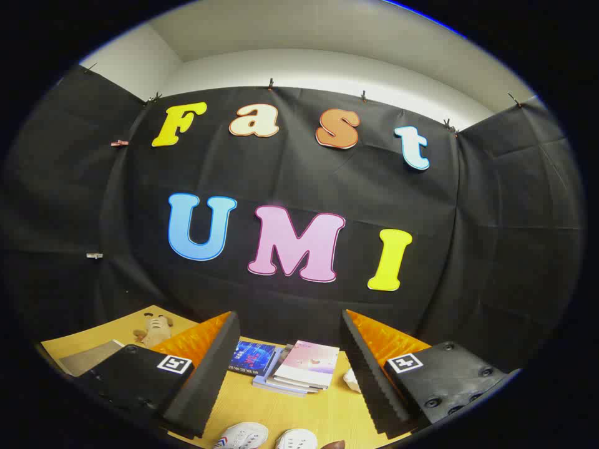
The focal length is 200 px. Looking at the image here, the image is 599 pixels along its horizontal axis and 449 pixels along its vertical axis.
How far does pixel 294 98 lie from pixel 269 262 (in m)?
0.937

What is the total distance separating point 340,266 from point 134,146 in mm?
1443

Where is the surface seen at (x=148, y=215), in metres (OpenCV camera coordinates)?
(-0.775, -0.063, 0.851)

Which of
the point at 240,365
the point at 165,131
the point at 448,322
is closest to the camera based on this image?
the point at 240,365

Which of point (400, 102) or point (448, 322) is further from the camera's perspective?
point (400, 102)

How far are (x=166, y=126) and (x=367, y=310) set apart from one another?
1566 mm

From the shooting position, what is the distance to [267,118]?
87.1cm

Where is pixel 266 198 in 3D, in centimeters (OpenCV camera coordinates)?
(-13.7, -12.3, 83.2)

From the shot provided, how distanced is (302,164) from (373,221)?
1.322ft

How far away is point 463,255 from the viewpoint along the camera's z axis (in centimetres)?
77.1

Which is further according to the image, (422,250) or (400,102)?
(400,102)

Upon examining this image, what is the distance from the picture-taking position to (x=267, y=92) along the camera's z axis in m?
0.891

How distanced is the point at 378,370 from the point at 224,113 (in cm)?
120.0

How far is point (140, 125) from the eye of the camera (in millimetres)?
912

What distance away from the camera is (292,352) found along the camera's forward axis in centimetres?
53.3

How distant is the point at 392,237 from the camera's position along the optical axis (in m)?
0.813

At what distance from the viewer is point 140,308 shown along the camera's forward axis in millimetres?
820

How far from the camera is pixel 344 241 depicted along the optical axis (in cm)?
81.2

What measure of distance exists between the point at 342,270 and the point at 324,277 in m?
0.078

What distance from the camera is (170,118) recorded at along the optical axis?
0.906 m

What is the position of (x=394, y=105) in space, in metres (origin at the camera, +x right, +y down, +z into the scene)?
(0.567, -0.820, 0.920)

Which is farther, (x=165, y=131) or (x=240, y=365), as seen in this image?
(x=165, y=131)

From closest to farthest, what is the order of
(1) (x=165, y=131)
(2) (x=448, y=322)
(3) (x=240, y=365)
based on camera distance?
1. (3) (x=240, y=365)
2. (2) (x=448, y=322)
3. (1) (x=165, y=131)
